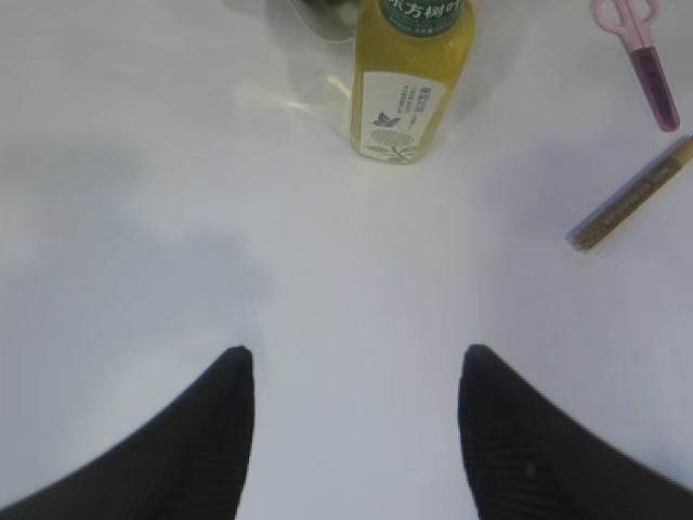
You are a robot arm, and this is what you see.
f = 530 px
- How far ahead, along the approach direction, is the pink scissors from the gripper fingers?
- 33.0 centimetres
- Tell me which is closer to the gripper: the bottle or the gold glue pen.
- the bottle
- how far left or right do the fingers have to go to be in line with the pink scissors
- 22.0 centimetres right
